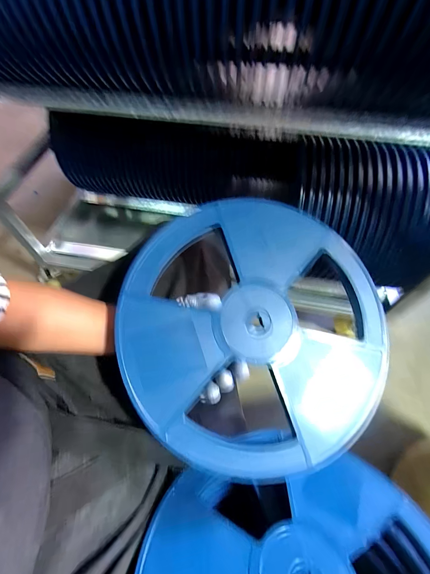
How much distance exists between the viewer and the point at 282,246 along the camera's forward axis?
36.5cm

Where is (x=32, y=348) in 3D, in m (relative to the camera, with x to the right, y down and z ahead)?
(-0.217, 0.073, 0.325)

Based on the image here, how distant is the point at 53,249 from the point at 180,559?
2.604 feet

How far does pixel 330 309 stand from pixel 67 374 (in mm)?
603

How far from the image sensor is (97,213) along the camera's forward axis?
0.985 m

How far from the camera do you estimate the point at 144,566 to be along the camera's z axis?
270 millimetres

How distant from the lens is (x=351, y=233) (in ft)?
1.848

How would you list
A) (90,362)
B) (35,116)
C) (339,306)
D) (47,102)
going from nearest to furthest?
1. (90,362)
2. (47,102)
3. (339,306)
4. (35,116)

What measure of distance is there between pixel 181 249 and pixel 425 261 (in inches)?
19.49

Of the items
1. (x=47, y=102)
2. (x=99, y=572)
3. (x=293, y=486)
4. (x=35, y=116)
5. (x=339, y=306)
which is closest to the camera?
(x=99, y=572)

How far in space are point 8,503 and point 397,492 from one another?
407 mm

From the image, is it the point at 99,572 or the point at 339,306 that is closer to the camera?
the point at 99,572

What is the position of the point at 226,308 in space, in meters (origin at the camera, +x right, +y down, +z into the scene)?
(0.013, 0.026, 0.329)

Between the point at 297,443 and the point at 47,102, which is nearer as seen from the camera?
the point at 297,443

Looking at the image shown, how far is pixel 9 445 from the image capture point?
0.202m

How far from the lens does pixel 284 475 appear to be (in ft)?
0.966

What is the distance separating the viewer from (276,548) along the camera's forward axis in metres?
0.284

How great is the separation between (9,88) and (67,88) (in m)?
0.110

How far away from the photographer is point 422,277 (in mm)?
569

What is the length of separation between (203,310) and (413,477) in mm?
631

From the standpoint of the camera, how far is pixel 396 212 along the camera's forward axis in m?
0.529

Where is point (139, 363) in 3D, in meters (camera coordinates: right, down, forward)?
(-0.086, 0.086, 0.310)

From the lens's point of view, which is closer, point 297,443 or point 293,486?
point 297,443
